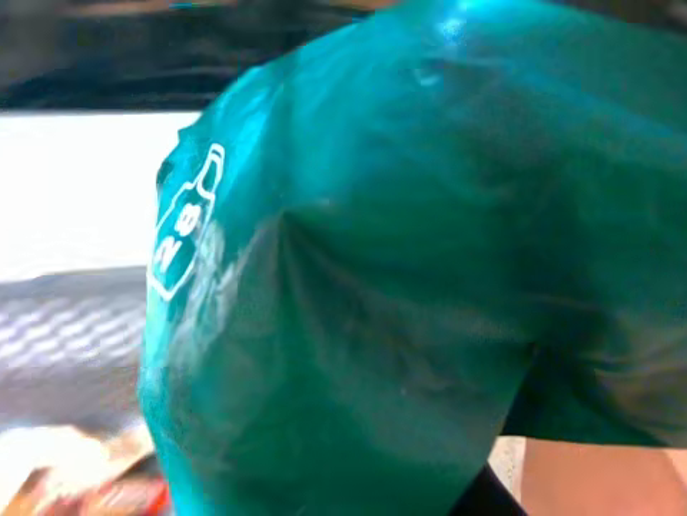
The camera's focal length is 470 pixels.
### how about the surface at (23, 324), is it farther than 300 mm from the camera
yes

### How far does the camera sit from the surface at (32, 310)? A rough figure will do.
~537 mm

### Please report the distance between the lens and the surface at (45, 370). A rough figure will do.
~570 mm

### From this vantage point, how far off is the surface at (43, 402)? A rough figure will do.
~595 mm

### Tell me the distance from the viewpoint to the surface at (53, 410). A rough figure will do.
~608 mm

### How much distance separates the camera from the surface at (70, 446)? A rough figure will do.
~604 mm

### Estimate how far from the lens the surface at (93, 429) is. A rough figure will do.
~621 mm

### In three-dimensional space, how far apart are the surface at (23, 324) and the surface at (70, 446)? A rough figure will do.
~175 mm

